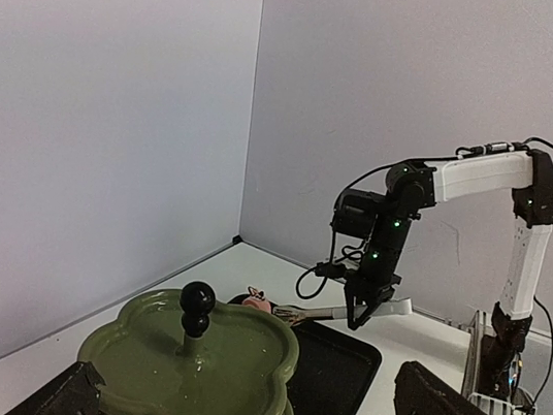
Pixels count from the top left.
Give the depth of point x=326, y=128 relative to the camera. 88.1 centimeters
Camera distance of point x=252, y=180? 103.6 centimeters
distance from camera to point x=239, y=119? 93.6 centimeters
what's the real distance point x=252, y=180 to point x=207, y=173 18.1 centimeters
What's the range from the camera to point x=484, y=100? 67.2 centimeters
